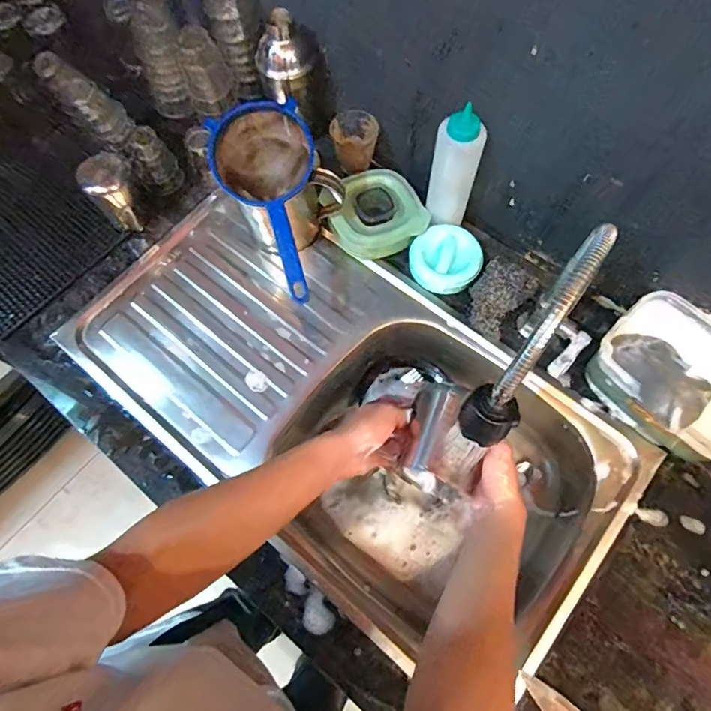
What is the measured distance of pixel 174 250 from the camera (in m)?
0.750

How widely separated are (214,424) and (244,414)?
0.042 m

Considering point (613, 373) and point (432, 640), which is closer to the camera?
point (432, 640)

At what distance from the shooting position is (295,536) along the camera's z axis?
2.318 ft

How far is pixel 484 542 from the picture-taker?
48.6cm

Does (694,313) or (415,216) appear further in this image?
(415,216)

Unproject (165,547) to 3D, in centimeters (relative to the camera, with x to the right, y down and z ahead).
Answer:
(-16.1, 16.3, 40.8)

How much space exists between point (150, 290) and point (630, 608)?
749 millimetres

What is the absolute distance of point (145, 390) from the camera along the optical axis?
0.674 m

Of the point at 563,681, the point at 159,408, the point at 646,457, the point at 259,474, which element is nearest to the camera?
the point at 259,474

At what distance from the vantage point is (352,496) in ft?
2.363

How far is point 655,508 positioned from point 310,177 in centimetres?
60.6

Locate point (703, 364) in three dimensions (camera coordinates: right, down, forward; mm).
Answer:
(432, 12, 597)

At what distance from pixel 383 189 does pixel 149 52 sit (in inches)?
15.81

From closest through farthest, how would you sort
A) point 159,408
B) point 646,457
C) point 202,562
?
point 202,562 → point 646,457 → point 159,408

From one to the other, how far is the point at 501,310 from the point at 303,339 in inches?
10.94

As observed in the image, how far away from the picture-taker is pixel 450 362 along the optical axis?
75.8 centimetres

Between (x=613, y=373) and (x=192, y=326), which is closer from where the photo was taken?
(x=613, y=373)

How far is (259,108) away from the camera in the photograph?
2.090ft

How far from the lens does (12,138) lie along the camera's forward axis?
83.5cm

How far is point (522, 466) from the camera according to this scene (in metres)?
0.714

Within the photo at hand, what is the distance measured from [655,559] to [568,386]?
0.227 metres

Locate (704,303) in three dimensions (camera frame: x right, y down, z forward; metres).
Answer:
(0.426, -0.064, 0.589)
